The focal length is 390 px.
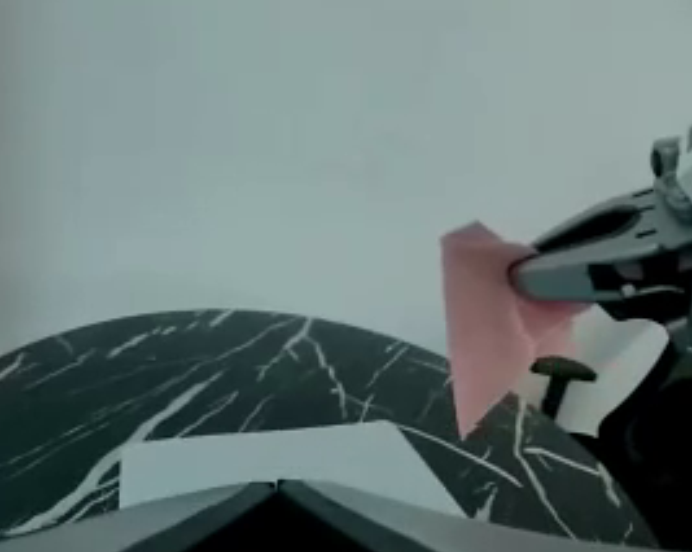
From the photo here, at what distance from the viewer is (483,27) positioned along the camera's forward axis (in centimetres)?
78.7

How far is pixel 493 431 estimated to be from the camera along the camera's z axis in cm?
47.6

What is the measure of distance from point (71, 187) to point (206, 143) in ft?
1.28

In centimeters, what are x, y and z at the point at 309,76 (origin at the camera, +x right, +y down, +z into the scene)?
(-6.9, -43.7, 80.3)

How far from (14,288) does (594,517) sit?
4.533 feet

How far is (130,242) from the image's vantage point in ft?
2.96

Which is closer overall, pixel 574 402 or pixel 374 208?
pixel 374 208

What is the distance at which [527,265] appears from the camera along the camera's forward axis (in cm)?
25.5

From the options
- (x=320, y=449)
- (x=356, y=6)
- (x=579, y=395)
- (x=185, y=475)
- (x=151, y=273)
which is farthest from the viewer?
(x=579, y=395)

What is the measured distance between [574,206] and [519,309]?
80.7cm

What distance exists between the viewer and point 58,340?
0.46m

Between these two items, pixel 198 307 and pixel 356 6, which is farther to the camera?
pixel 198 307

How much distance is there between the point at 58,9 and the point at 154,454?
3.488 feet

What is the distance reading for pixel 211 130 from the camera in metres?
0.83

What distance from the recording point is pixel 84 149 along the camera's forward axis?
815 mm

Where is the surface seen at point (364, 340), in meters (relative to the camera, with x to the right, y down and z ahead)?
(0.031, 0.108, 0.652)

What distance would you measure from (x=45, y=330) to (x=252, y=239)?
0.72m

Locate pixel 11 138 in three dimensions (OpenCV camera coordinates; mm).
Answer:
(-874, -380, 783)

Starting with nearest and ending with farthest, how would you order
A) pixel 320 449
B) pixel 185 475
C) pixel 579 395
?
pixel 185 475, pixel 320 449, pixel 579 395

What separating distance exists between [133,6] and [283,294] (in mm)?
787

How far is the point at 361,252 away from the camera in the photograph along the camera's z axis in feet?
3.06

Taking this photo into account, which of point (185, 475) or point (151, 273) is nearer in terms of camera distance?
point (185, 475)

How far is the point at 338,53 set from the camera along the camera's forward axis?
790 millimetres
